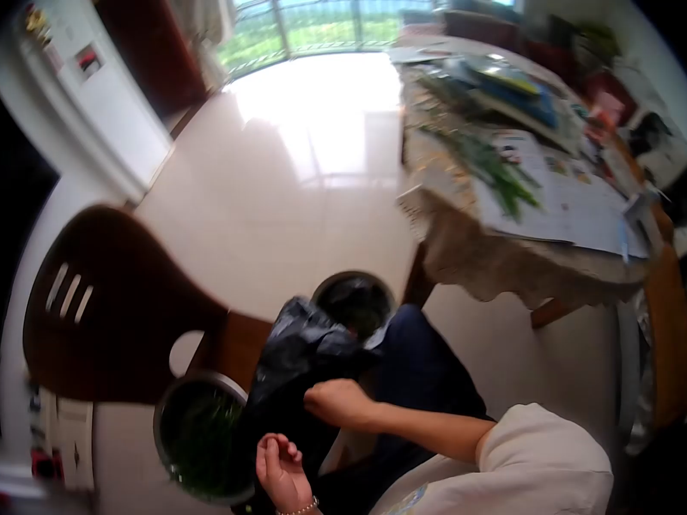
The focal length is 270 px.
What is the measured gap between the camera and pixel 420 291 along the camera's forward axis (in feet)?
2.266

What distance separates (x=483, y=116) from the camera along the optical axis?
17.14 inches

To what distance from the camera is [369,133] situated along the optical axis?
3.392 m

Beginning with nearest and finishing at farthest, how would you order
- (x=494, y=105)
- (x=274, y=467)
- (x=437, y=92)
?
(x=274, y=467)
(x=494, y=105)
(x=437, y=92)

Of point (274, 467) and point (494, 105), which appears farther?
point (494, 105)

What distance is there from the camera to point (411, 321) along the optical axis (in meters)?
0.560

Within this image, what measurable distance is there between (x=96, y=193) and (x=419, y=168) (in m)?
1.897

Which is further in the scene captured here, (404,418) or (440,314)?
(440,314)

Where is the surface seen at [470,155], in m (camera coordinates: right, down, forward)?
(0.229, -0.187, 0.413)

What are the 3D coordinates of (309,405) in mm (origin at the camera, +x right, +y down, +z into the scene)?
(-54, 238, 378)

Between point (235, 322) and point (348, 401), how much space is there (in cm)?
41.9

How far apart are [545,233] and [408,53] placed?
2.350ft

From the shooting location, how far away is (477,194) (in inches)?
14.64

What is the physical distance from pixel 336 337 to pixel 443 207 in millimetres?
279

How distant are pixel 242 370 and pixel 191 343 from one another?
257 mm

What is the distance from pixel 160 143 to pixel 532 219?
7.239 feet

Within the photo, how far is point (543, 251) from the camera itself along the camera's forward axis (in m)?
0.318

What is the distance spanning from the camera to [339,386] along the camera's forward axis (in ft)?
1.171

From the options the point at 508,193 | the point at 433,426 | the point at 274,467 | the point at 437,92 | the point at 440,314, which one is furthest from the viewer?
the point at 440,314

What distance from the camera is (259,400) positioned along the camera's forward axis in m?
0.385

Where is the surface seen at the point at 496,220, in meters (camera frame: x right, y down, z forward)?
(0.229, -0.058, 0.346)

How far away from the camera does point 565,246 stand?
0.315 meters

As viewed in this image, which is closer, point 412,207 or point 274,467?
point 274,467
